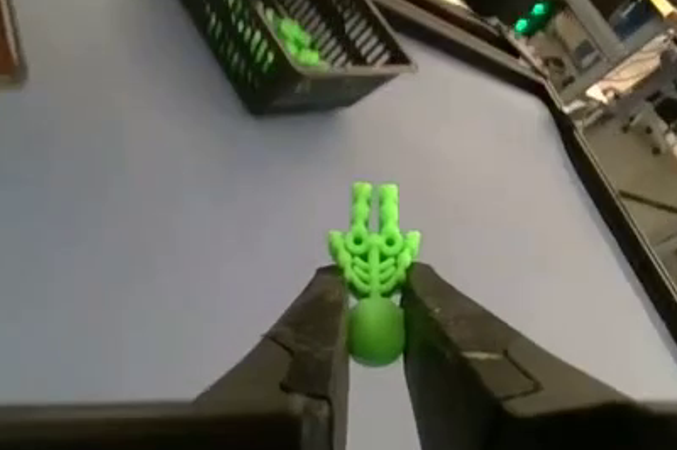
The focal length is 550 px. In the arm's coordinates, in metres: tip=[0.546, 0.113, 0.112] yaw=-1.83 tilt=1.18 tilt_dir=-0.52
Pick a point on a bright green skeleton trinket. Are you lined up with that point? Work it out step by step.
Bright green skeleton trinket: at (371, 269)
Spot straight below the gripper: (370, 298)
Gap right in the picture ≈ -0.003 m
Gap up in the picture ≈ 0.002 m
Picture right, in the arm's axes = (cos(yaw), sin(yaw)) = (cos(-1.83), sin(-1.83)) = (-0.256, -0.967)
Picture up, in the arm's axes = (-sin(yaw), cos(yaw)) = (0.967, -0.256)
Move = gap right × picture right + gap up × picture up = -0.003 × (-0.256, -0.967) + 0.002 × (0.967, -0.256) = (0.003, 0.002) m
New position = tip + move = (0.546, 0.113) + (0.003, 0.002) = (0.549, 0.115) m
Distance to move = √(0.003² + 0.002²) = 0.004 m
Lined up (within 0.02 m)? 0.004 < 0.02, so yes
